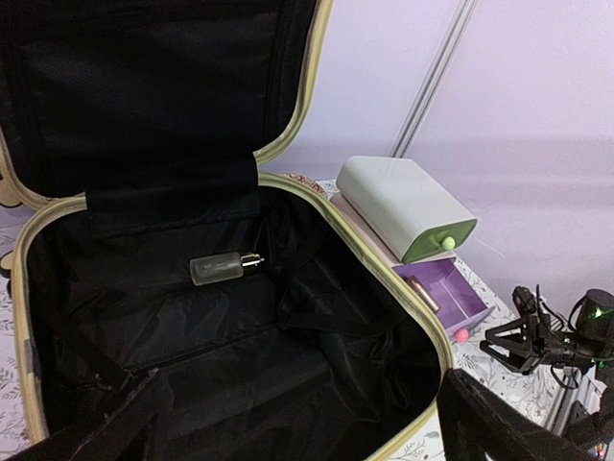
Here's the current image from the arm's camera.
1. Point to a small frosted bottle.
<223, 269>
